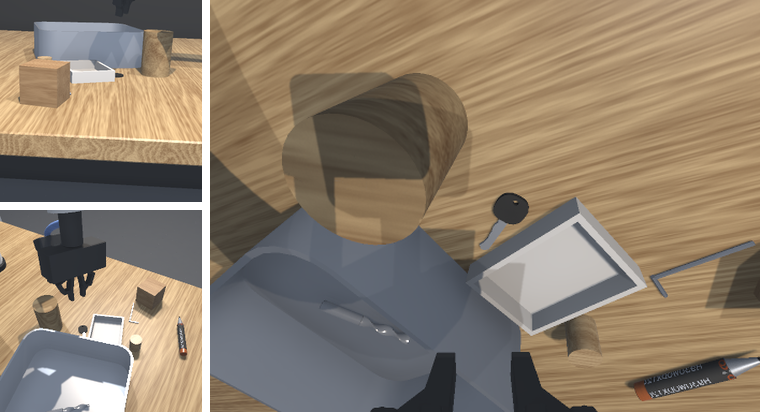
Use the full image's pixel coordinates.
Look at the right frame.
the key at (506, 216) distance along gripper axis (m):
0.111
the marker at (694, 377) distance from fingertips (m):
0.262
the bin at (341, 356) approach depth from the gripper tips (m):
0.175
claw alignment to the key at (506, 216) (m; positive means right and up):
0.017, 0.015
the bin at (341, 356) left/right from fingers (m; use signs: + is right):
-0.167
